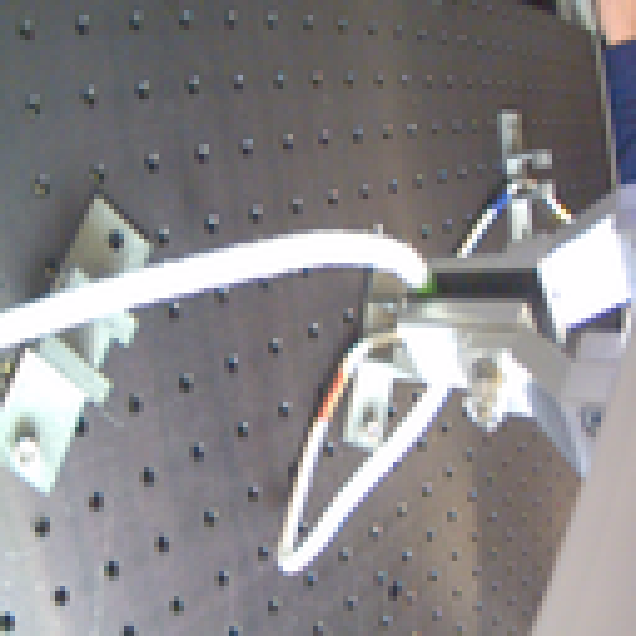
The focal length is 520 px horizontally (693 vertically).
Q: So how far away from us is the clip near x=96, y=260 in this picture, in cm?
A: 20.0
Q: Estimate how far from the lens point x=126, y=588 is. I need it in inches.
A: 8.1
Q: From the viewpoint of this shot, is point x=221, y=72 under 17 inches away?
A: yep
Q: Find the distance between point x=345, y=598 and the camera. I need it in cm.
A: 28.6
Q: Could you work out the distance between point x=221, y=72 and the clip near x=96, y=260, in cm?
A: 9.1
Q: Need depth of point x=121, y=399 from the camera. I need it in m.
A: 0.208
